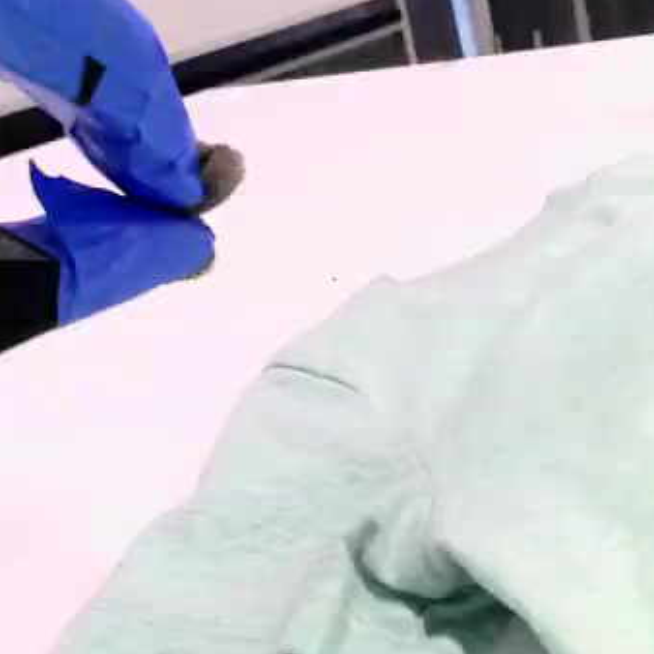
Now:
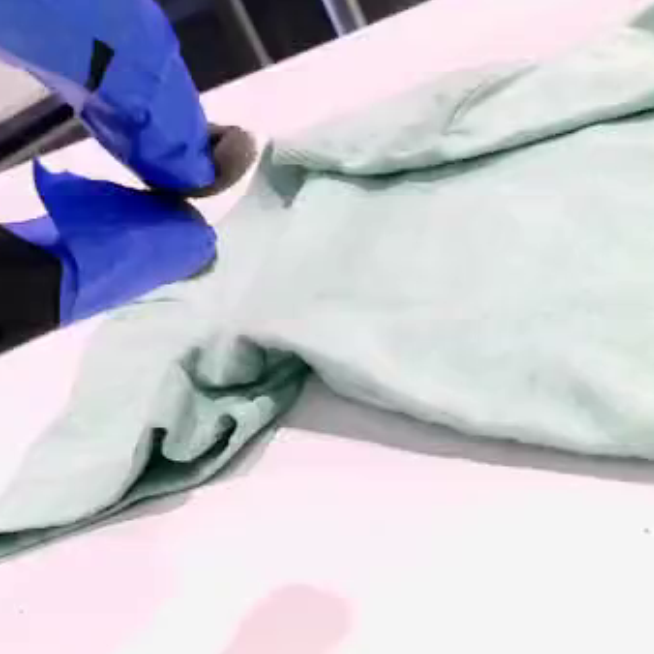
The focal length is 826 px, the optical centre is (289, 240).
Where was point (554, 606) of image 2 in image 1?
out of view
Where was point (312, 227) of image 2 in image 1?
[612, 283]
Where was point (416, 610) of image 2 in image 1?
out of view
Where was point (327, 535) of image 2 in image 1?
out of view
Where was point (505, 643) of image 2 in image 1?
out of view
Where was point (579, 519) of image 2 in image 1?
out of view
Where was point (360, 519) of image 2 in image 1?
out of view
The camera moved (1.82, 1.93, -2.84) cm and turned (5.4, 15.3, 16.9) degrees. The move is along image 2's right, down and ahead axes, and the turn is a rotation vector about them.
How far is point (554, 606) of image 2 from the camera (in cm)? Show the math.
In image 1: out of view, so can't triangulate
Estimated depth ≈ 9.7 cm
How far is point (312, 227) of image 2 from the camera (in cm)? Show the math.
In image 1: (612, 283)
Lens distortion: small
Without the rotation = (612, 283) rotated by (-5.4, -15.3, -16.9) degrees = (390, 296)
Disparity in x = 390 - 312 = 78 px
Pixels from centre = 390 - 289 = 101 px
Depth = (focal length * move right - pixels from centre * move ahead) / disparity = (826 * 1.82 - 101 * (-2.84)) / 78 = (1503.32 - (-286.84)) / 78 = 1790.16 / 78 = 23.0 cm
